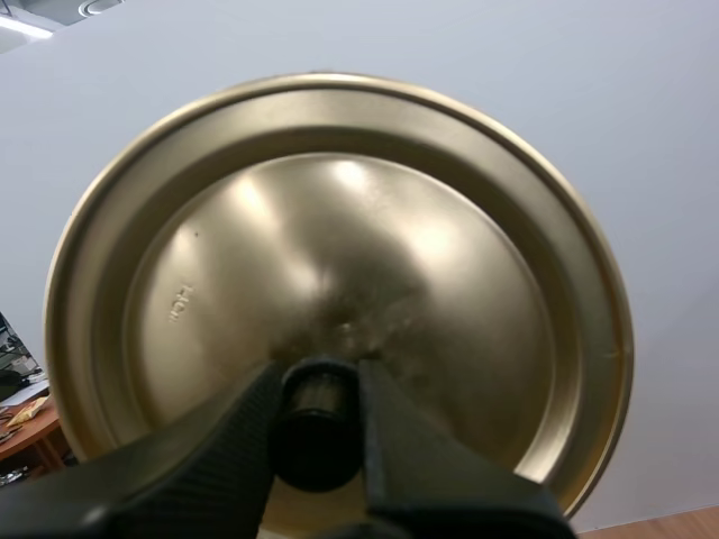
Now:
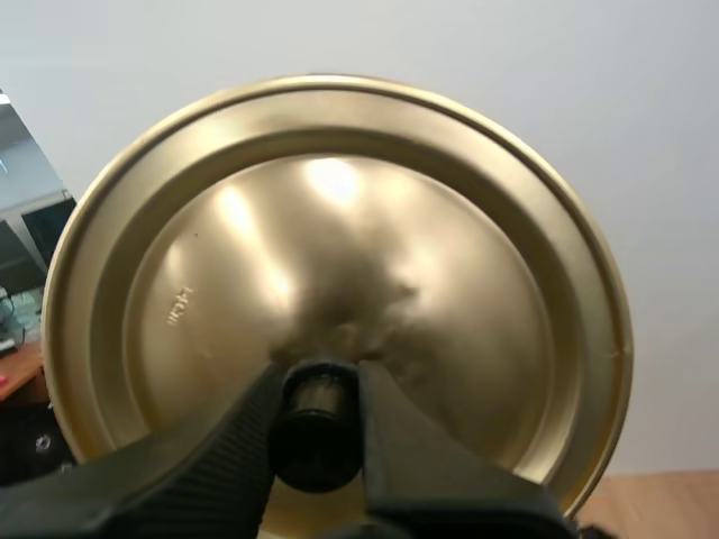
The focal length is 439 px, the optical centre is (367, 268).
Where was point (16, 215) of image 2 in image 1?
out of view
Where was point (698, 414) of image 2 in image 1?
[618, 482]
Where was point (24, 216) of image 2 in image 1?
out of view
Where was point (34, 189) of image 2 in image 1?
out of view
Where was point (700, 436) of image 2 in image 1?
[624, 503]
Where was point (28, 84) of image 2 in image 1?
out of view
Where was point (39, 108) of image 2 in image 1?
out of view
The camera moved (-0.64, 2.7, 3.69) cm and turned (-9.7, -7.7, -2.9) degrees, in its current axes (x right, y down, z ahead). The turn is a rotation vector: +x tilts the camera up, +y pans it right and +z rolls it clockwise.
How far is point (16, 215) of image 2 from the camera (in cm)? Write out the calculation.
In image 1: out of view, so can't triangulate
Estimated depth ≈ 226.2 cm
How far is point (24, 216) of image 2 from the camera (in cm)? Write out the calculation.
In image 1: out of view, so can't triangulate
Estimated depth ≈ 233.4 cm
